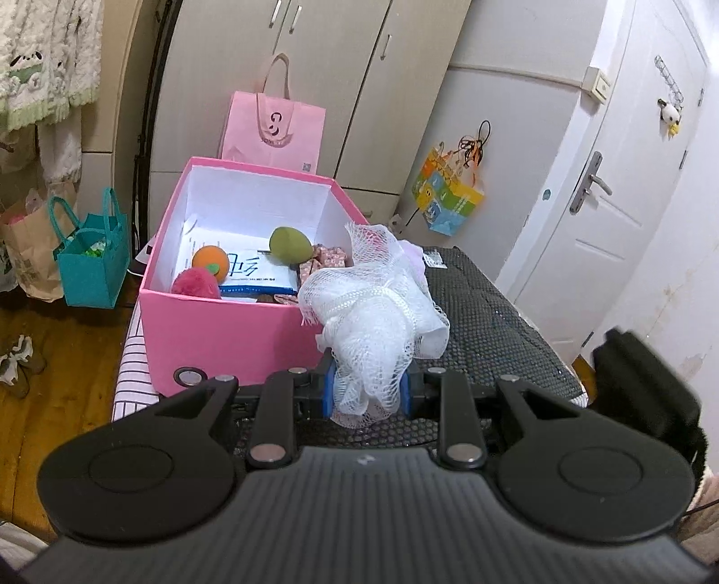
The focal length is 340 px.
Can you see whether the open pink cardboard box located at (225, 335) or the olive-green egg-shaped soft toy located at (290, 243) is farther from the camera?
I think the olive-green egg-shaped soft toy.
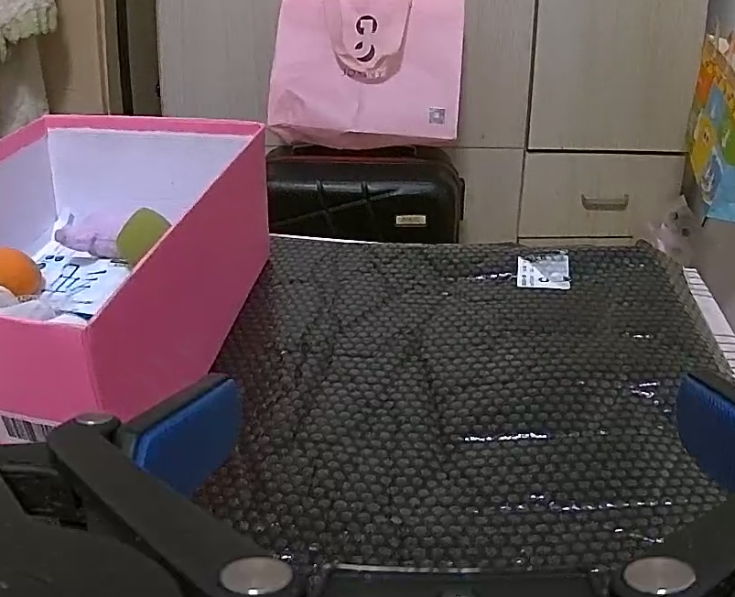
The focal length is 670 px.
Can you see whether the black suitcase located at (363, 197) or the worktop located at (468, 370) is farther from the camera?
I think the black suitcase.
